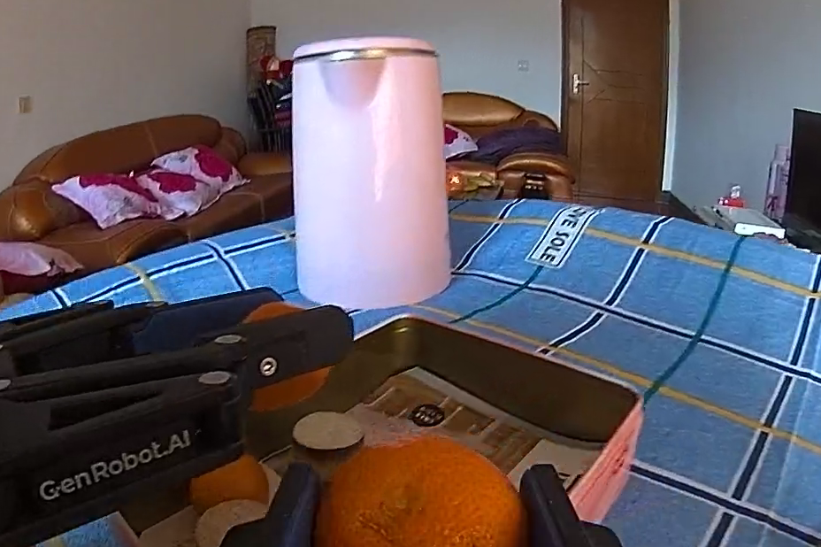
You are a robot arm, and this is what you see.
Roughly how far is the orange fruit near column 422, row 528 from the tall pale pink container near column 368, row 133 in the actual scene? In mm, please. 348 mm
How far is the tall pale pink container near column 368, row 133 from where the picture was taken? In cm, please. 38.8 cm
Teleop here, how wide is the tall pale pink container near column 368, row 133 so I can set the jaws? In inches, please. 4.9 in
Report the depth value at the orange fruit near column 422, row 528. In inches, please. 3.8 in
